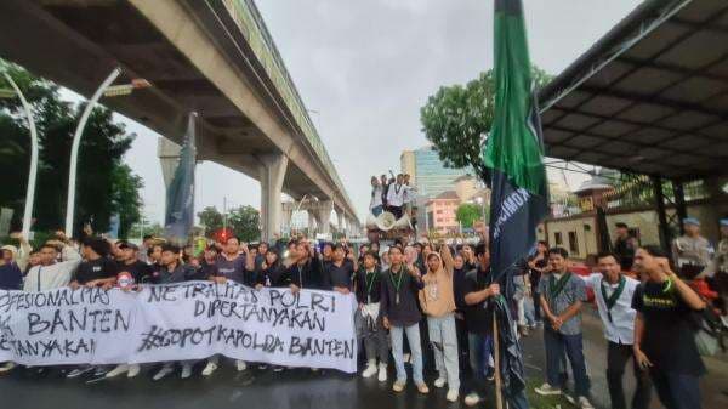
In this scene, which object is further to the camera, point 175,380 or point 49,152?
point 49,152

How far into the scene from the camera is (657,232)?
14422 mm

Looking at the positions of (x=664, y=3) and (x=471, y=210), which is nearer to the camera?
(x=664, y=3)

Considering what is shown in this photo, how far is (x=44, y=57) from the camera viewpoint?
42.3 ft

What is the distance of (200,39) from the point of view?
1288cm

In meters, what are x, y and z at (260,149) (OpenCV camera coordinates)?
(-6.81, -3.59, 25.39)

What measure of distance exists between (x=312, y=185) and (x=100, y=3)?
115ft

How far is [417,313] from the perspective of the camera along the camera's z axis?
4684 millimetres

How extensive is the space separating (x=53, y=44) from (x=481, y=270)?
15.3m

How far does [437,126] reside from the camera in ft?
63.3

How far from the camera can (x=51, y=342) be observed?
541 centimetres

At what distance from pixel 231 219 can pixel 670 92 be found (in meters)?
71.1

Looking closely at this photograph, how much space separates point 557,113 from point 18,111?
23469mm

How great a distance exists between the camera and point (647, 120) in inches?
358

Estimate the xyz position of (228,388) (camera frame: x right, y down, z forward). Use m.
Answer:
(-1.66, 2.27, 4.75)

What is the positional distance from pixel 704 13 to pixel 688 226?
3.22 metres

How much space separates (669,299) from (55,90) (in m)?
26.3

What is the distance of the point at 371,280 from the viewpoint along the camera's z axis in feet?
17.2

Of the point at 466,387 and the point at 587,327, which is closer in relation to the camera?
the point at 466,387

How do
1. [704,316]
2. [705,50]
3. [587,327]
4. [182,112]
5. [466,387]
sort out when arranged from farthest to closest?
[182,112] → [587,327] → [705,50] → [466,387] → [704,316]

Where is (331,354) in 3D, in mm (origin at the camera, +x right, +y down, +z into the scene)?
(-430, 2010, 5164)

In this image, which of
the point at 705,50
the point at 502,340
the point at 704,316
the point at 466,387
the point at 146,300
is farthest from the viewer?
the point at 705,50

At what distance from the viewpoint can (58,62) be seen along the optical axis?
518 inches
